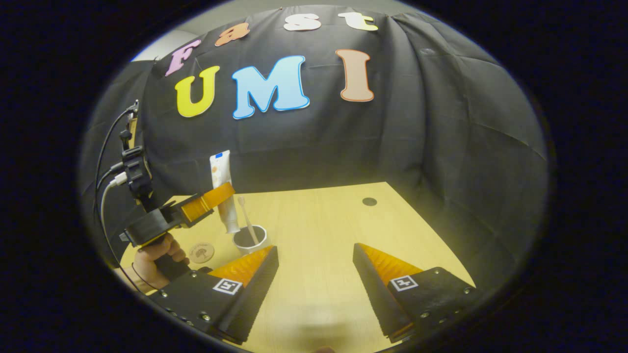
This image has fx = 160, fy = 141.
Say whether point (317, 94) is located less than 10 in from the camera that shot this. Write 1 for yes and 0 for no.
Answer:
0
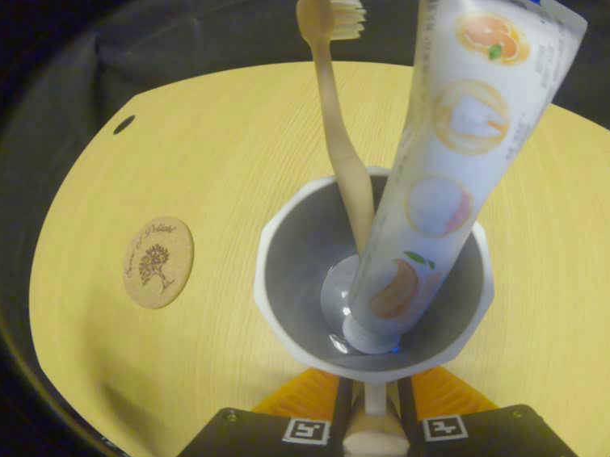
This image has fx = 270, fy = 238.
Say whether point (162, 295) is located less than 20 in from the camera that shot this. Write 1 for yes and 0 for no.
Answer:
1
